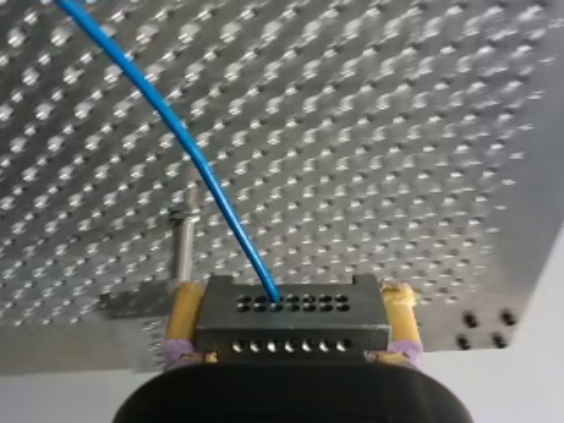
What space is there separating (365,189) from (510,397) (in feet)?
0.910

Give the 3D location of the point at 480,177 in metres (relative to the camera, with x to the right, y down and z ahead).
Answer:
(0.125, -0.022, 0.334)

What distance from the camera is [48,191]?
1.067 ft

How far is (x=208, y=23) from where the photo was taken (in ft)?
0.856

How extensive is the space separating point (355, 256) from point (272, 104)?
0.440 feet

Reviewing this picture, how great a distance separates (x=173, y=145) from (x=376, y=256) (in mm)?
162

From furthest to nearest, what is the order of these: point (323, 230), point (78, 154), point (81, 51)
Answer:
point (323, 230) → point (78, 154) → point (81, 51)

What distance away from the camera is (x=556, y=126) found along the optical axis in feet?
0.991

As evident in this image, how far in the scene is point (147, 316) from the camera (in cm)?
40.2

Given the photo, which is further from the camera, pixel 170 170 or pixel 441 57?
pixel 170 170

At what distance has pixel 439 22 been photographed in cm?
26.2

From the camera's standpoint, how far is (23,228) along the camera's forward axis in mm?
345

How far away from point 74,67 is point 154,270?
15.0cm

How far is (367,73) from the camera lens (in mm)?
285

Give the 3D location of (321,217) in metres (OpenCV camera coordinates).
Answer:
(0.026, 0.004, 0.350)

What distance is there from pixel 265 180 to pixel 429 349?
231mm

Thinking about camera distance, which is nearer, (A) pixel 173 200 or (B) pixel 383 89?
(B) pixel 383 89

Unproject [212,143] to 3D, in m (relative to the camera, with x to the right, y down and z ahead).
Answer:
(-0.040, -0.039, 0.309)

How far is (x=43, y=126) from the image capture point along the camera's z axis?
297 mm

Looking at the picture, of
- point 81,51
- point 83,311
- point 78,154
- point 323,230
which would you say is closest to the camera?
point 81,51

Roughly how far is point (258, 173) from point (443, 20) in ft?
0.435

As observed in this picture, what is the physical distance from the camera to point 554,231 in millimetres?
365

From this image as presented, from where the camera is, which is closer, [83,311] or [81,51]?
[81,51]
